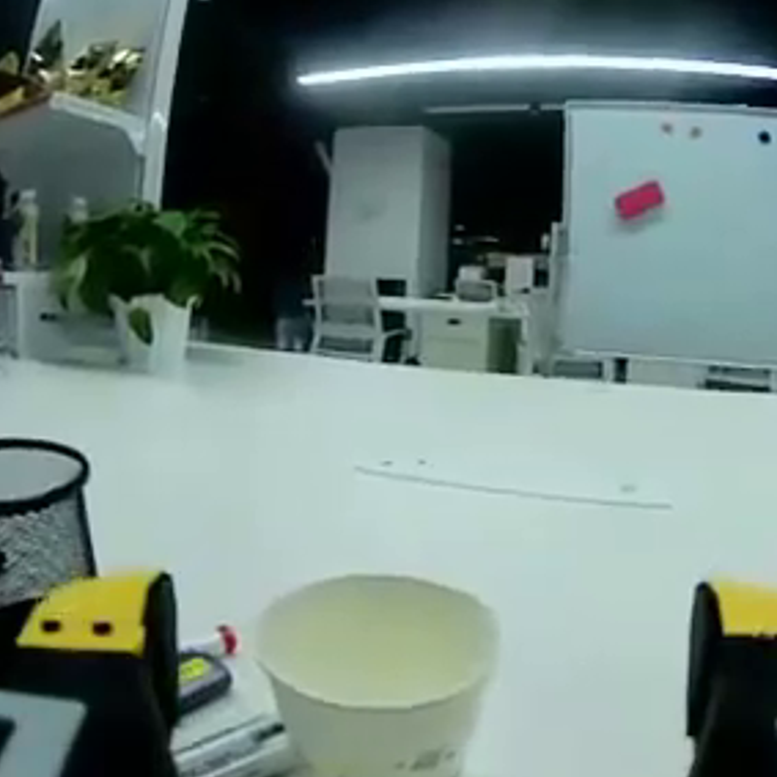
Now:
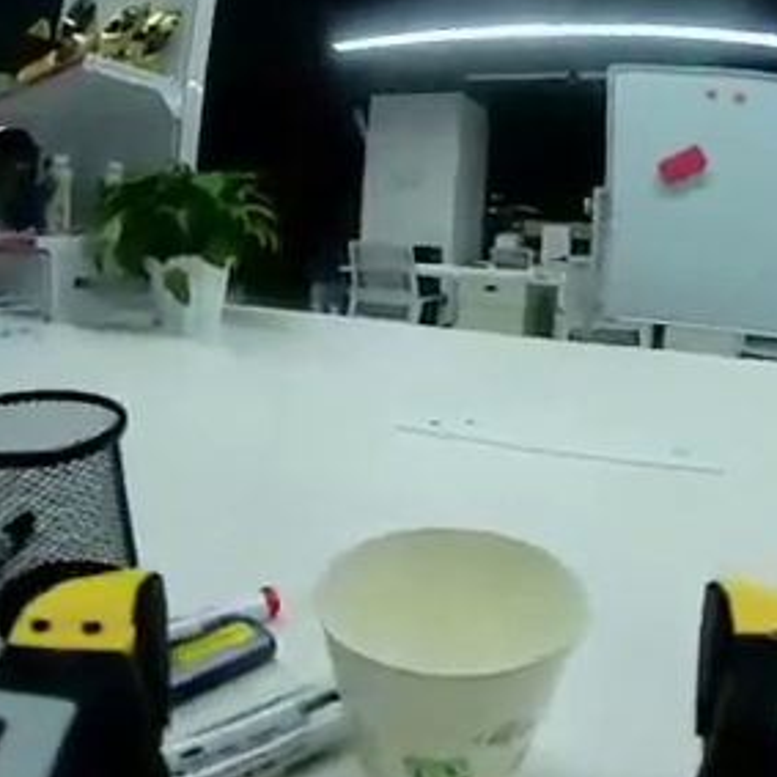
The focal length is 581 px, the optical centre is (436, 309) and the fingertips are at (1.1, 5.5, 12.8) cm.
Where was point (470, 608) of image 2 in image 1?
[393, 648]
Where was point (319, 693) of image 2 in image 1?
[270, 723]
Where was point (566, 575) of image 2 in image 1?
[485, 617]
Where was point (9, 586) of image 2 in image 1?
out of view
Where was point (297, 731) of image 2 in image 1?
[249, 758]
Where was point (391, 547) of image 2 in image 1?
[321, 594]
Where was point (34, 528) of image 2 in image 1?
[4, 568]
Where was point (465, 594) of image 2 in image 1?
[390, 635]
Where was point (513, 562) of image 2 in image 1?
[434, 606]
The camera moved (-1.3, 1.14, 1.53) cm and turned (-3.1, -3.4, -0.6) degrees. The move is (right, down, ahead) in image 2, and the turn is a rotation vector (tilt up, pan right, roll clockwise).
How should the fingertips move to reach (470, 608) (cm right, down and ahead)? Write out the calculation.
In image 1: (393, 648)
Lens distortion: too large to triangulate
Depth ≈ 14.3 cm
Right of the camera ≈ 0.9 cm
Down from the camera ≈ 8.2 cm
Offset = (right, down, depth) - fingertips = (0.9, 8.2, 14.3) - (1.1, 5.5, 12.8) = (-0.2, 2.7, 1.5) cm
Would closing now pinch that exact spot? no
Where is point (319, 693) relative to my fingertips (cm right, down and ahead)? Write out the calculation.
In image 1: (270, 723)
Lens distortion: too large to triangulate
Depth ≈ 17.3 cm
Right of the camera ≈ -4.2 cm
Down from the camera ≈ 13.9 cm
Offset = (right, down, depth) - fingertips = (-4.2, 13.9, 17.3) - (1.1, 5.5, 12.8) = (-5.3, 8.4, 4.5) cm
Would closing now pinch that exact spot? no
